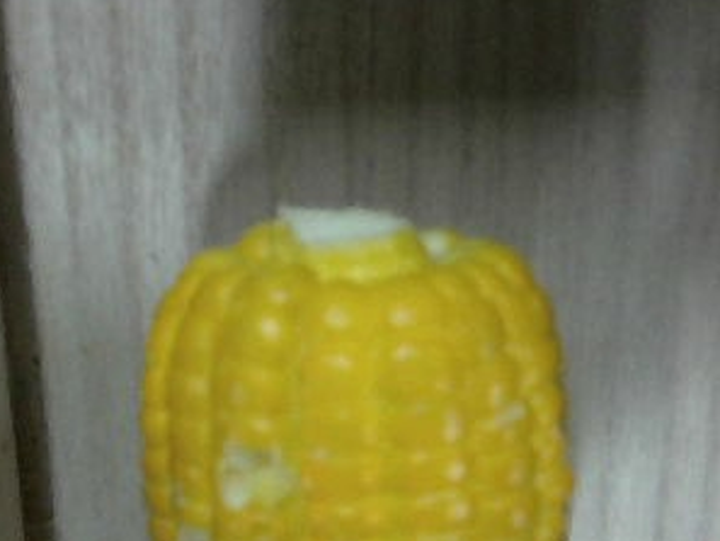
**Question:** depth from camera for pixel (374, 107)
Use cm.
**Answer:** Roughly 17.0 cm.

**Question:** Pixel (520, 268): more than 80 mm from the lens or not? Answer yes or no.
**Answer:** yes

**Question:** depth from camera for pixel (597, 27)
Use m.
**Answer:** It's roughly 0.171 m from the lens.

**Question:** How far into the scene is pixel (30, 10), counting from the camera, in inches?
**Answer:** Its depth is about 6.3 in.

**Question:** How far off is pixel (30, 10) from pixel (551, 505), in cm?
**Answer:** The distance is about 9.9 cm.

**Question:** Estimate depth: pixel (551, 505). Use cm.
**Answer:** About 12.9 cm from the camera.

